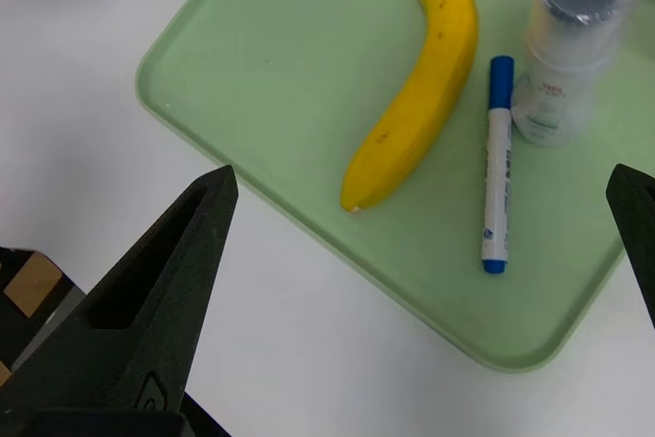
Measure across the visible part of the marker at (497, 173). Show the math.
Physical size ≈ 14.4 cm
Opposite edges: (494, 274), (501, 56)
Apparent size = √((501 − 494)² + (274 − 56)²) = 218 px
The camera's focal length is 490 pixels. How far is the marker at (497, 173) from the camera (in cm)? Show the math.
Depth = focal length × physical size ÷ apparent size = 490 × 14.4 ÷ 218 = 32.4 cm
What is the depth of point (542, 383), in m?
0.29
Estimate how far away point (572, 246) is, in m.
0.31
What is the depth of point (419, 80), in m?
0.31
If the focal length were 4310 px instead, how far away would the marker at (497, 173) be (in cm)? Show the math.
Depth = focal length × physical size ÷ apparent size = 4310 × 14.4 ÷ 218 = 284.7 cm
